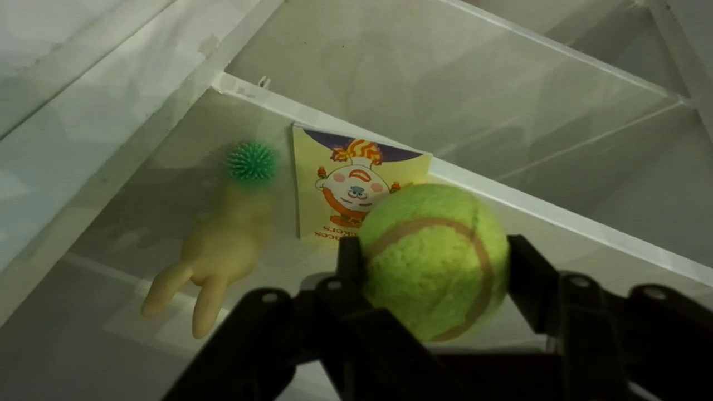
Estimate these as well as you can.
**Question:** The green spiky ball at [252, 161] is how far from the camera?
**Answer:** 30.4 cm

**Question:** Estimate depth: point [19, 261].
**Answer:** 16.9 cm

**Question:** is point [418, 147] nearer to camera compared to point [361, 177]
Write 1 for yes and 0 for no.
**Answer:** 0

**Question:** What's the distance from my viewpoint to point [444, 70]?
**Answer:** 53.2 cm

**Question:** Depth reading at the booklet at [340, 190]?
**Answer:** 33.5 cm

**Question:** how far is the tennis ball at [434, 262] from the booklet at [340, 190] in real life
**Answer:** 19.6 cm

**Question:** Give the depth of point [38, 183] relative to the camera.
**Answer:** 18.5 cm

